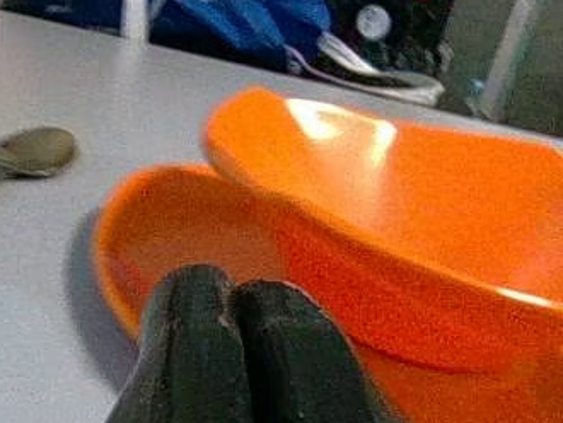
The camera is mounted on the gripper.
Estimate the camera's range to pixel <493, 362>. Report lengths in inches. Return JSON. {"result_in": 9.4}
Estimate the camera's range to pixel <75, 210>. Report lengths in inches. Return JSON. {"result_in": 12.3}
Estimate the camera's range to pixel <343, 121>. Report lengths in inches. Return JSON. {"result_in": 13.2}
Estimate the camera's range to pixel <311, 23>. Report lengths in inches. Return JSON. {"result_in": 34.2}
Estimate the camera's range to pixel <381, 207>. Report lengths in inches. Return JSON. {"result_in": 12.9}
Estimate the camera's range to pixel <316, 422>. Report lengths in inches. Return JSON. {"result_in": 2.6}
